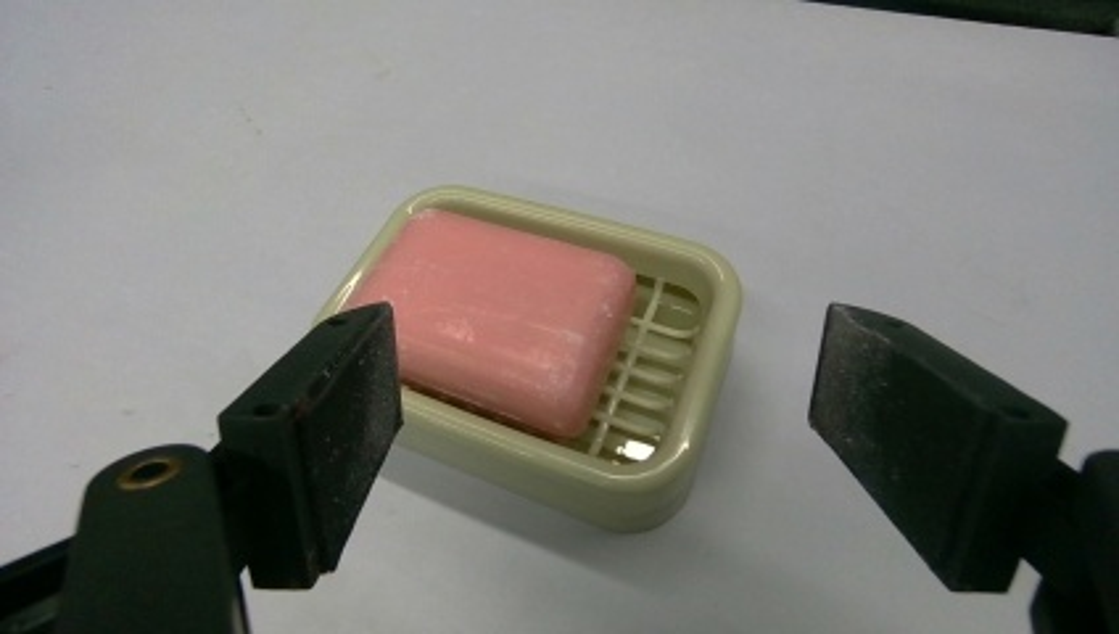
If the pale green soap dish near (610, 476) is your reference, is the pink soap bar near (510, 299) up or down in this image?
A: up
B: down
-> A
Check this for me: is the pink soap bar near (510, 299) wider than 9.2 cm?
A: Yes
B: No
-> B
